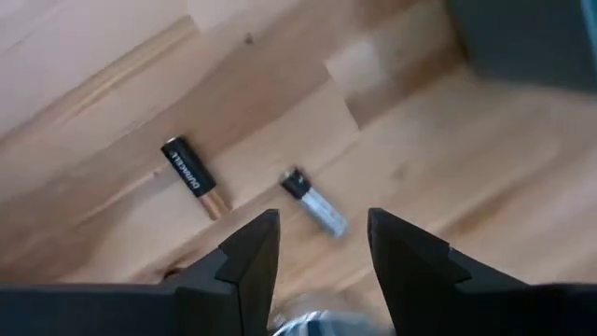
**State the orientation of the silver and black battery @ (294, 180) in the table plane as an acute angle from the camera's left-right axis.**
~48 degrees

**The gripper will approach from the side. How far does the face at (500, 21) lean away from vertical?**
~12 degrees

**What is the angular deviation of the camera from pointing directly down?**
~17 degrees

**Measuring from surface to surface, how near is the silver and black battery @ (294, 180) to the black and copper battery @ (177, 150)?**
~3.6 cm

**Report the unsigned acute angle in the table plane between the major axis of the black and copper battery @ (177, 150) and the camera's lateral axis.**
~64 degrees

